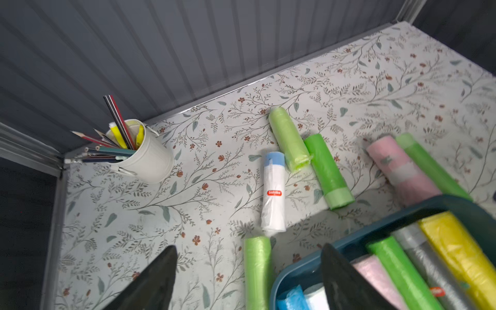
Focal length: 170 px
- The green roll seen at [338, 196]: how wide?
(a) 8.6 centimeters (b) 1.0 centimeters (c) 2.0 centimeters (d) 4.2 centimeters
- d
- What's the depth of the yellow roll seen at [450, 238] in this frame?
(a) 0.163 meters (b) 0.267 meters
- b
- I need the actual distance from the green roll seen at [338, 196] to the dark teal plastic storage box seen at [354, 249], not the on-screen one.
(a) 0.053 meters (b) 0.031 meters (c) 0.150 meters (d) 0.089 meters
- d
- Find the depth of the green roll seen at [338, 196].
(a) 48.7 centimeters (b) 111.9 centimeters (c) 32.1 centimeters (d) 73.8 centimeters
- c
